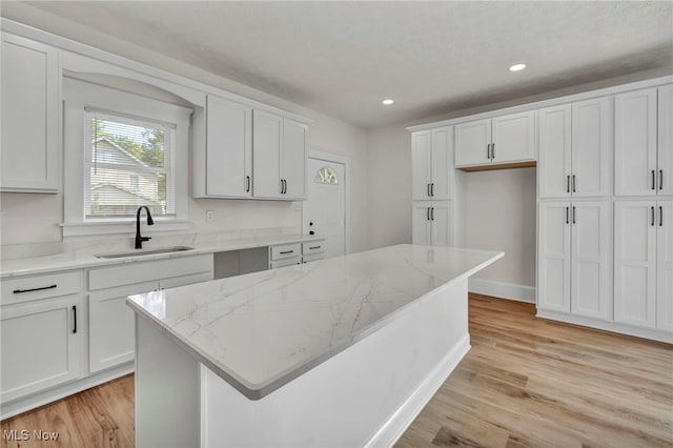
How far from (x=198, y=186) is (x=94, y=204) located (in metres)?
0.84

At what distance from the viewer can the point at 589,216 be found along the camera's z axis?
3266 mm

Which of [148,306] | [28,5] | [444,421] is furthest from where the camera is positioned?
[28,5]

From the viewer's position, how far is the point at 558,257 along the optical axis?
3.46 metres

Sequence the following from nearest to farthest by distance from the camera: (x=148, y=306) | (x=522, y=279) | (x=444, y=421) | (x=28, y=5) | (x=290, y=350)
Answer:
(x=290, y=350) < (x=148, y=306) < (x=444, y=421) < (x=28, y=5) < (x=522, y=279)

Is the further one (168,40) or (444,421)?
(168,40)

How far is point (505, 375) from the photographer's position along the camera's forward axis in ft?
7.74

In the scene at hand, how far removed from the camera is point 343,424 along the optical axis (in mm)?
1359

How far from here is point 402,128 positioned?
527 centimetres

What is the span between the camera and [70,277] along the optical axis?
207 centimetres

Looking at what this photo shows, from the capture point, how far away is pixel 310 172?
4.69 metres

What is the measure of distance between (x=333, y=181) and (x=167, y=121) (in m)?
2.57

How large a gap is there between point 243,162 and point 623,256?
12.8 feet

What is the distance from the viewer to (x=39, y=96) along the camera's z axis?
2141mm

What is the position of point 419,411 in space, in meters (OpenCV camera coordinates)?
(0.50, 1.13, 1.92)

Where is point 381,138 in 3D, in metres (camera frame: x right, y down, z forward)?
(0.78, -1.49, 5.56)

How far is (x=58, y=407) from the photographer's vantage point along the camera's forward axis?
2008mm

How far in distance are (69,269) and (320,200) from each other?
127 inches

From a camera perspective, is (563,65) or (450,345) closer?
(450,345)

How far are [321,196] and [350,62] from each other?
2117mm

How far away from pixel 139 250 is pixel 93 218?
17.2 inches

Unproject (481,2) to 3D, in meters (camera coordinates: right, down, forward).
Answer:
(1.02, -1.56, 2.25)

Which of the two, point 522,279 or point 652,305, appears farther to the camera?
point 522,279
